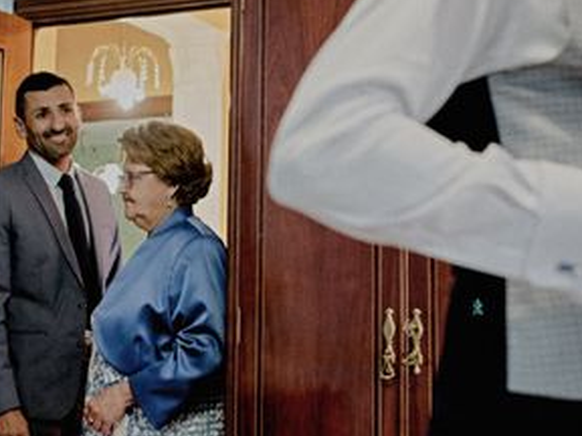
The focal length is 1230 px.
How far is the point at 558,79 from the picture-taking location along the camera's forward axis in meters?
0.97

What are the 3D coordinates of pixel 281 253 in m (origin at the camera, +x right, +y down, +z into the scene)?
(-0.02, 0.09, 3.26)

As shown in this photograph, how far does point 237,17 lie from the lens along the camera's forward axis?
11.2 ft

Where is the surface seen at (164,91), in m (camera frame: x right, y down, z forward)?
(-0.77, -0.77, 7.45)

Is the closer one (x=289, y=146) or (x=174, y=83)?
(x=289, y=146)

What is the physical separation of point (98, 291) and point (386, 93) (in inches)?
135

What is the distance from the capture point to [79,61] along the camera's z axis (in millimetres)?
7125

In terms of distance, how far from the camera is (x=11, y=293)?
3.92m

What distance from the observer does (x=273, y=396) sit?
3227 millimetres

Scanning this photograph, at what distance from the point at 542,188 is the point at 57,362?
10.5 ft

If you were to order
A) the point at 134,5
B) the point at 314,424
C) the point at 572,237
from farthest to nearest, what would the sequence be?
the point at 134,5
the point at 314,424
the point at 572,237

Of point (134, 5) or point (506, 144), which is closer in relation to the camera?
point (506, 144)

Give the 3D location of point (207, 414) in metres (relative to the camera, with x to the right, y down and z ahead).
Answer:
(-0.23, 0.54, 3.37)

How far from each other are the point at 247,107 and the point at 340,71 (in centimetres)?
245

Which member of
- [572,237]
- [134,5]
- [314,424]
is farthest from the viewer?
[134,5]

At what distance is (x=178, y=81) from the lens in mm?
7316

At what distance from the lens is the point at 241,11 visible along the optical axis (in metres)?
3.40

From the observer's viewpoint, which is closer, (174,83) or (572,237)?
(572,237)

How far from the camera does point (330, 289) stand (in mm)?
3197

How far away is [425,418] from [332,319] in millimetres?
350

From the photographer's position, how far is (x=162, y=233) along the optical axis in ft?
11.3

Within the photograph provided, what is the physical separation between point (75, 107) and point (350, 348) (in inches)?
66.6

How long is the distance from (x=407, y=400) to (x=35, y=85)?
194 centimetres
